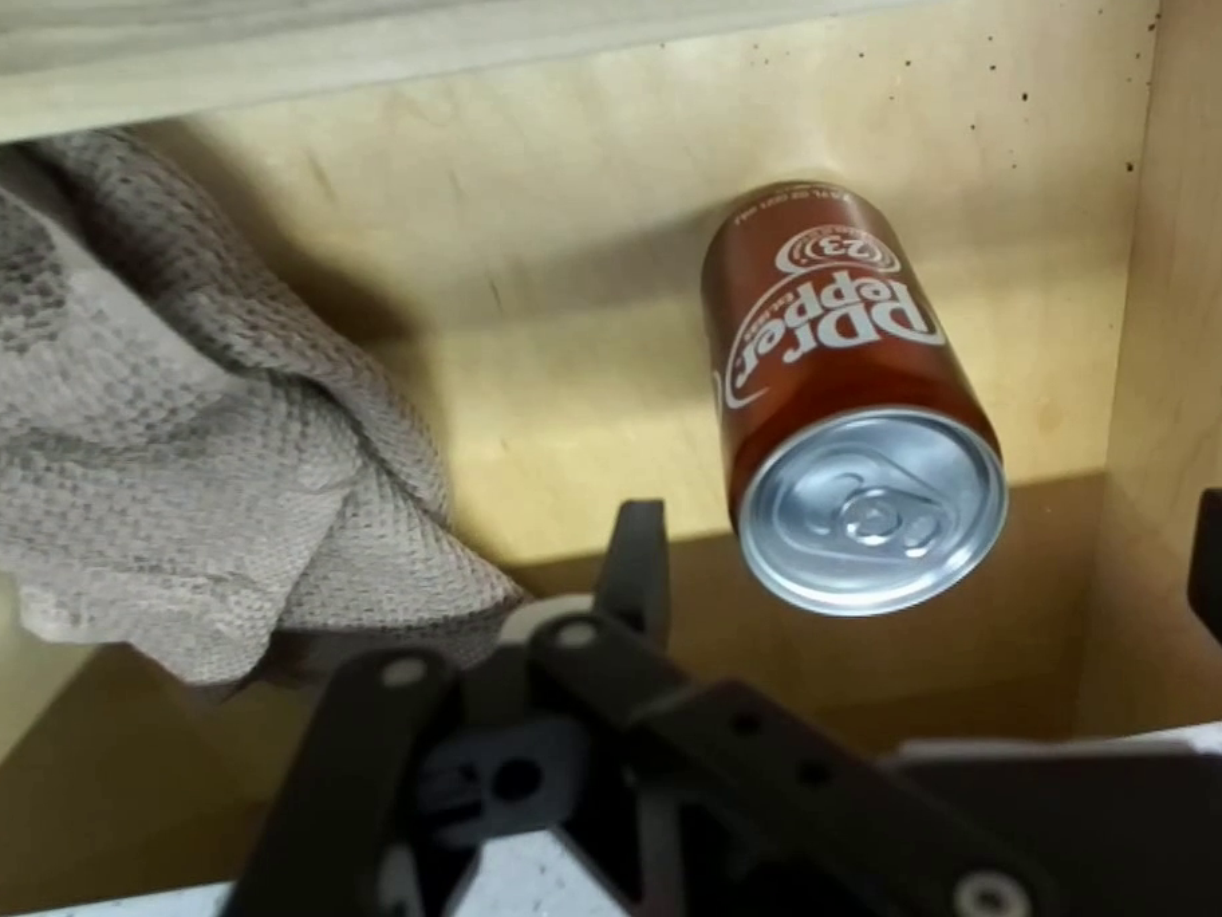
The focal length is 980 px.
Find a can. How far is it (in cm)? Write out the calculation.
Location: (866, 483)
Opposite edges: (719, 412), (968, 381)
Size in pixels = sqrt((968 - 719)**2 + (412 - 381)**2) = 251 px
Real size ~ 5.1 cm
Depth = focal length * real size / size in pixels = 980 * 5.1 / 251 = 19.9 cm
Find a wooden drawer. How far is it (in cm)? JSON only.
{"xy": [1140, 128], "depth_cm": 25.9}
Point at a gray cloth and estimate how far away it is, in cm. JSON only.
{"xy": [247, 469], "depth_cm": 25.5}
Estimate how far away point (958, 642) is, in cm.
37.0
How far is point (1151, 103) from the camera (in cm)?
25.3
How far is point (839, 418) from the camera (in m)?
0.18
